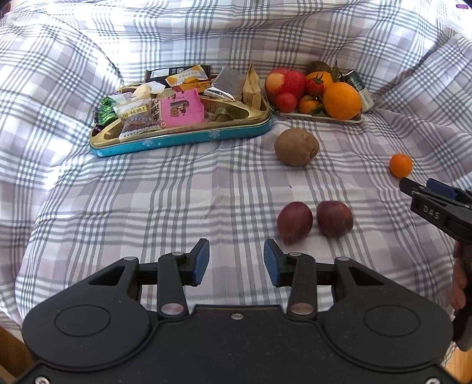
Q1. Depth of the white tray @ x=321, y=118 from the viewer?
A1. Its depth is about 34.7 cm.

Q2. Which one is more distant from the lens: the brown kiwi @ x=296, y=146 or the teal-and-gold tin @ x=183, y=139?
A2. That's the teal-and-gold tin.

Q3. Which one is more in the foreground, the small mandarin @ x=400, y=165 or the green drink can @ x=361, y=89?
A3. The small mandarin is closer to the camera.

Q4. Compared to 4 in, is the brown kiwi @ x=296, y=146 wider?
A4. no

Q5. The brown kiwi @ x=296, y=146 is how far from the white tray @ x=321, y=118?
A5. Close to 13.6 cm.

